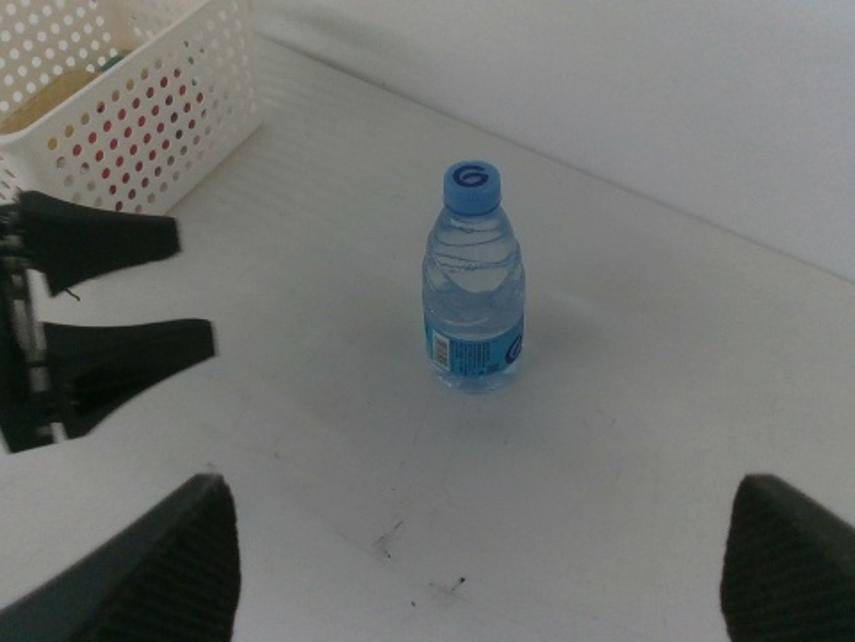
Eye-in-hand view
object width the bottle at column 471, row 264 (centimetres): 6.1
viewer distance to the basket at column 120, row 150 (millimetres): 587
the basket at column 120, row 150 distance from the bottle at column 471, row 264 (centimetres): 29.5
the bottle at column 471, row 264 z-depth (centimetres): 45.7
